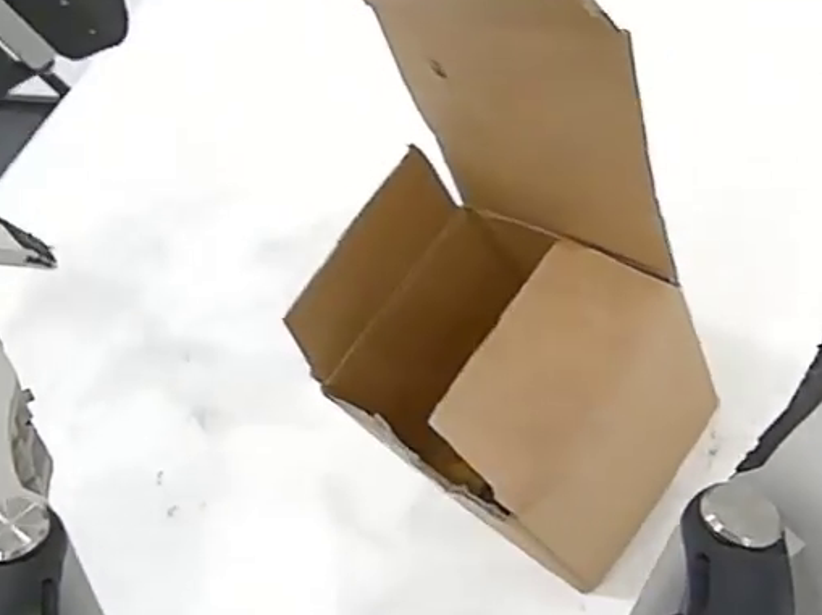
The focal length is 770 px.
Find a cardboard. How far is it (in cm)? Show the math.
Location: (503, 326)
Opposite edges: (333, 250), (684, 300)
Size in pixels = sqrt((684 - 333)**2 + (300 - 250)**2) = 355 px
Actual size ~ 10.2 cm
Depth = focal length * actual size / size in pixels = 770 * 10.2 / 355 = 22.1 cm
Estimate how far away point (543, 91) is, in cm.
17.5
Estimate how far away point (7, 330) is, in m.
0.50
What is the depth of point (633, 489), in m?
0.23
